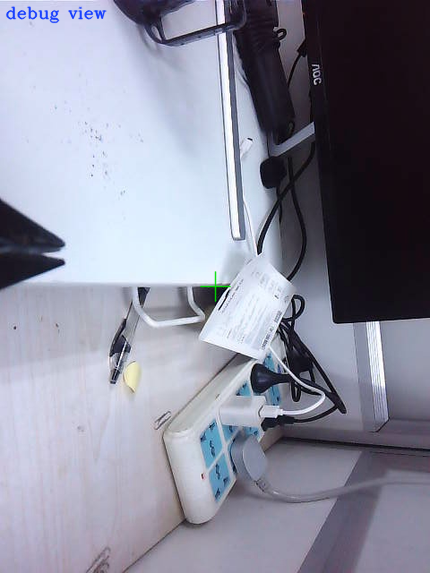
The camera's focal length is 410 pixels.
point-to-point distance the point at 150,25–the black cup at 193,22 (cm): 10.3
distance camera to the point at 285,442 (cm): 61.2
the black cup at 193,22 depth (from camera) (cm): 41.1
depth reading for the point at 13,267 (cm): 7.8
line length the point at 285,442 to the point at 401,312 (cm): 31.0
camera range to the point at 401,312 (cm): 39.2
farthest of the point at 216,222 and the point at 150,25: point at 216,222
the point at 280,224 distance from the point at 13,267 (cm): 56.5
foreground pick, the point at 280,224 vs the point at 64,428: point at 64,428
